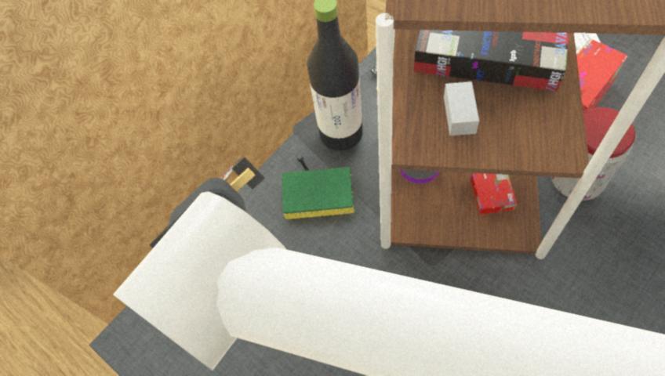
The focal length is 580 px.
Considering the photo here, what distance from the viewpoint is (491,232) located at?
90.0 cm

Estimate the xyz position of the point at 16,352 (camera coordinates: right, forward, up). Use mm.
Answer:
(-955, 1762, -498)

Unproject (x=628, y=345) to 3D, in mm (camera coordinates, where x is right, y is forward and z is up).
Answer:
(162, 319, -86)

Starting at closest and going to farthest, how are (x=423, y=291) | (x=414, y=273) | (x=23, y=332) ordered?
(x=423, y=291)
(x=414, y=273)
(x=23, y=332)

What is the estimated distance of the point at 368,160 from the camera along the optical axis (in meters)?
0.992

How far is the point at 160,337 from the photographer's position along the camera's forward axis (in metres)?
0.877

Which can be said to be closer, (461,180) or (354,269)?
(354,269)

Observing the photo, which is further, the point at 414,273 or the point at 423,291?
the point at 414,273

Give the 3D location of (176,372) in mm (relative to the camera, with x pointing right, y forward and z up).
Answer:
(-227, 850, -269)

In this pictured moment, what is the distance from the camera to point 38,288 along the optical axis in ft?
6.087

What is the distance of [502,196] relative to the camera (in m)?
0.903

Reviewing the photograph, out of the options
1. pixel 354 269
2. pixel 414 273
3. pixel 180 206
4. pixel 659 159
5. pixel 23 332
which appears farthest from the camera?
pixel 23 332

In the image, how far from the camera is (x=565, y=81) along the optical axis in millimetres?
733

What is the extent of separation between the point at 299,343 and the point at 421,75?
473 mm

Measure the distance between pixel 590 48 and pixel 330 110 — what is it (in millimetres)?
452

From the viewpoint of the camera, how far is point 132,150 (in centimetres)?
119.9

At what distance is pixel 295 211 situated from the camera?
3.044ft

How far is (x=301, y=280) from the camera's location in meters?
0.378

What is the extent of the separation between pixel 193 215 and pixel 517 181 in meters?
0.655

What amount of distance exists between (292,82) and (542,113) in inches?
36.89

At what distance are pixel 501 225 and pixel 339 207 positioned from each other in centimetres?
25.2

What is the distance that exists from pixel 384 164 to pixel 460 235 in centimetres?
27.5

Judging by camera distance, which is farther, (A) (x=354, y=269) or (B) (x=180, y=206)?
(B) (x=180, y=206)
